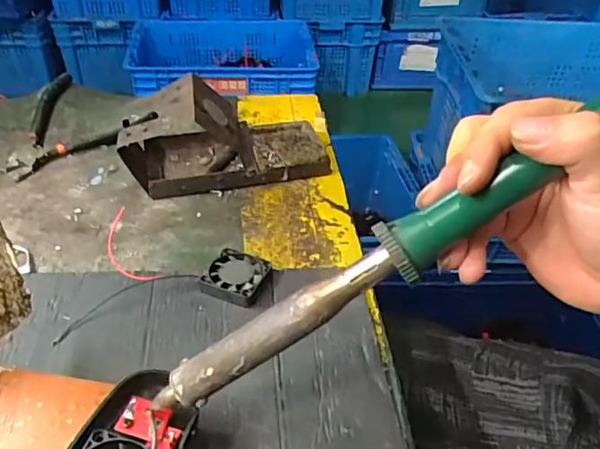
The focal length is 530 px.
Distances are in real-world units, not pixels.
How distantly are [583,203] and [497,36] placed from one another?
3.365 feet

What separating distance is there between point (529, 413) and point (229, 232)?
0.256 m

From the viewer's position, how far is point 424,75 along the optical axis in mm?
2062

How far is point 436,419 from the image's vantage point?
377 mm

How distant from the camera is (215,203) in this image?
0.456m

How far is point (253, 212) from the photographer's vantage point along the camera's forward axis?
0.447m

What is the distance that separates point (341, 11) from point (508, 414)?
65.84 inches

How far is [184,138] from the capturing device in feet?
1.648

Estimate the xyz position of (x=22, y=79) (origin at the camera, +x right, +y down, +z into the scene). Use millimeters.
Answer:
(-1001, -524, 1928)

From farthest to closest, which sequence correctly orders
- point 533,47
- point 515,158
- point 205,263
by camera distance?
point 533,47
point 205,263
point 515,158

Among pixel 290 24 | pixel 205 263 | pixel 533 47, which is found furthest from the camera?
pixel 290 24

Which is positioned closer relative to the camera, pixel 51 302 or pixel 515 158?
pixel 515 158

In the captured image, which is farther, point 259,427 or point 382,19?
point 382,19

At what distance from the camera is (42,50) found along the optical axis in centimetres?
183.7

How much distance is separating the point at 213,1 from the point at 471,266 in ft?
5.746

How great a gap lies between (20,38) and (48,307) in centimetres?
178.3

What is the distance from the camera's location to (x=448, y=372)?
39.6 centimetres

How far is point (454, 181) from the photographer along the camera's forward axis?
25.0 centimetres

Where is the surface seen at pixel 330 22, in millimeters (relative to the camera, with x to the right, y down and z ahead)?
(107, -695, 1838)

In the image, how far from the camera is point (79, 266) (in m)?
0.391

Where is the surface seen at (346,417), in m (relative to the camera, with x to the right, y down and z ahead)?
(0.026, 0.110, 0.305)

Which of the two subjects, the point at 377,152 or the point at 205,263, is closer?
the point at 205,263

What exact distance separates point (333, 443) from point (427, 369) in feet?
0.429
